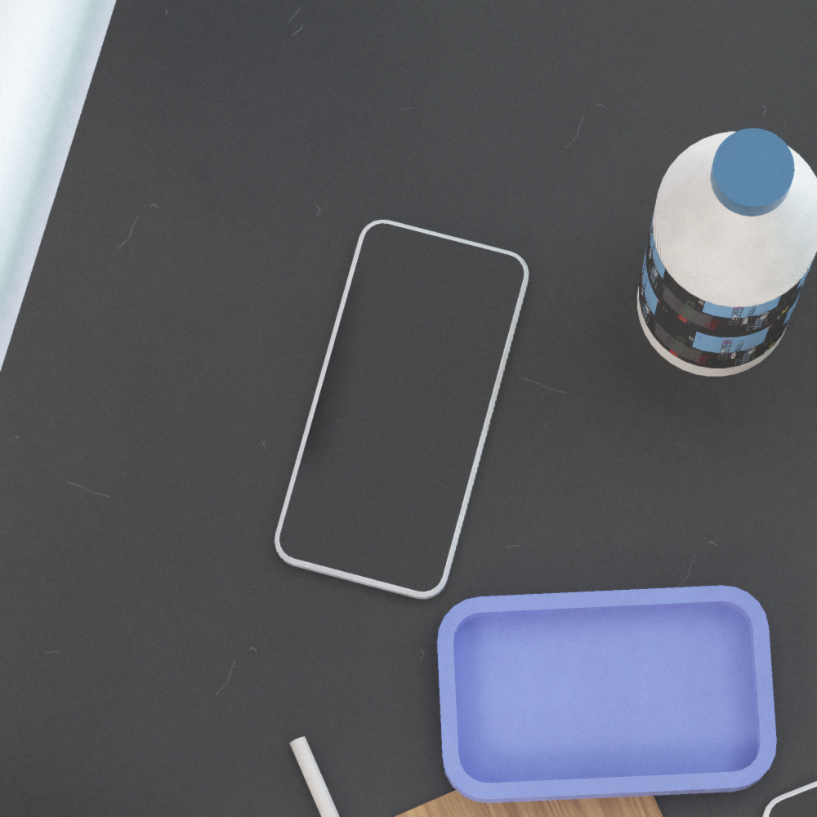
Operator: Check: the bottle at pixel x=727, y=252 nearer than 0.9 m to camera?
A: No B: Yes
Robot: A
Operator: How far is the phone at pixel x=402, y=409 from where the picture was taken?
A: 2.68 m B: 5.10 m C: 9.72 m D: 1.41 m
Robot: D
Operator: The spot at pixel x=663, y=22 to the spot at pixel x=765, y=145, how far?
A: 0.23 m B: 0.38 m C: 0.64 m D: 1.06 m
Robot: A
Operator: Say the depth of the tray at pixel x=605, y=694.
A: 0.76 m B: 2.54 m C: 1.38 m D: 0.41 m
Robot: C
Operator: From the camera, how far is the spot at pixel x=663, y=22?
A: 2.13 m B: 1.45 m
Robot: B
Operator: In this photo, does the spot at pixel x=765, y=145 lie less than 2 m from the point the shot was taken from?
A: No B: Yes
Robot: B
